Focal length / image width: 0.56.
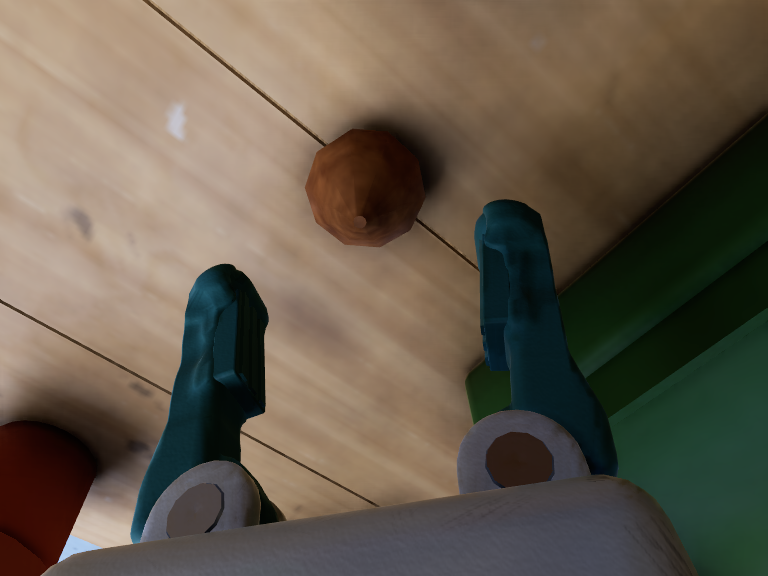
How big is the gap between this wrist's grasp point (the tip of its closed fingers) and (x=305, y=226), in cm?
7.3

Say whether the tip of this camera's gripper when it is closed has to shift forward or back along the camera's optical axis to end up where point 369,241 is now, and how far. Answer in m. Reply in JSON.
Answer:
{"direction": "forward", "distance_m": 0.034}

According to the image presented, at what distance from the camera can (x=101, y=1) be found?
15.0cm

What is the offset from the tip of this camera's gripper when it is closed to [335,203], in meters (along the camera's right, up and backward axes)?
(-0.010, 0.021, -0.018)

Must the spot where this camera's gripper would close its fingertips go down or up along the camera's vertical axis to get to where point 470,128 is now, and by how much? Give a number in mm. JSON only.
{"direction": "up", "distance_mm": 55}

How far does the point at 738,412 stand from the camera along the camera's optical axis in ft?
0.533

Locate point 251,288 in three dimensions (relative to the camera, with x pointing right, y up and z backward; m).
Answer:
(-0.036, 0.000, -0.119)

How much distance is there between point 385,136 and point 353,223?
0.124ft

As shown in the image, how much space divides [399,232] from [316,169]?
0.037 meters

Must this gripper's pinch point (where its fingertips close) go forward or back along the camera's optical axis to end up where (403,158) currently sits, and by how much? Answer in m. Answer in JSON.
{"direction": "forward", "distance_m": 0.027}

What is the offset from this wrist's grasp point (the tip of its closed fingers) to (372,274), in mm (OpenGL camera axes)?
(0, 0, -75)

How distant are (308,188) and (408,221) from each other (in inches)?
1.48

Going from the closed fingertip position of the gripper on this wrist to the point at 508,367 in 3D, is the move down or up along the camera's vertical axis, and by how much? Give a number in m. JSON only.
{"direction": "down", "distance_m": 0.023}

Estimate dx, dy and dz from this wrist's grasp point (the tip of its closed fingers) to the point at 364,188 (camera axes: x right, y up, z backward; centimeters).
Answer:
(-0.1, 2.5, -1.3)

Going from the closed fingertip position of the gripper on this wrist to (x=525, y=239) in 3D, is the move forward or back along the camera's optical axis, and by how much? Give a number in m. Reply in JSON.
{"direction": "back", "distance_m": 0.023}

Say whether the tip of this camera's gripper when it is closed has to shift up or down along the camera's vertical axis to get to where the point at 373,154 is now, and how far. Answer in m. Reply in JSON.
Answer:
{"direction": "up", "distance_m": 0.038}

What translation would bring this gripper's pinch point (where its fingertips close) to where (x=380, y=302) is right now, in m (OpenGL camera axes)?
(0.004, -0.013, -0.081)

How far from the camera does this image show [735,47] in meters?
0.154

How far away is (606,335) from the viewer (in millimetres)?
159

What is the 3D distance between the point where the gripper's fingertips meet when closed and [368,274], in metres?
0.075
